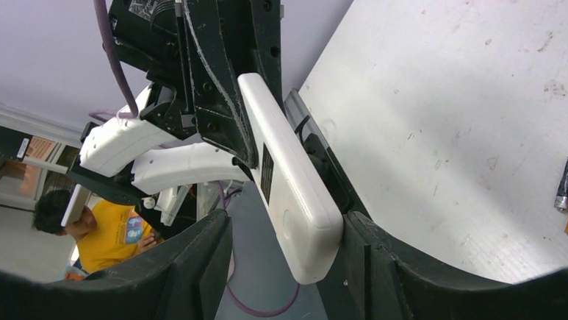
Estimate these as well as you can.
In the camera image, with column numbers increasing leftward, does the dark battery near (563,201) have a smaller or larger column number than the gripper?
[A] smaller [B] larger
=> [A]
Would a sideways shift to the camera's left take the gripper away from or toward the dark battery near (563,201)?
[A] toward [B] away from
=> [B]
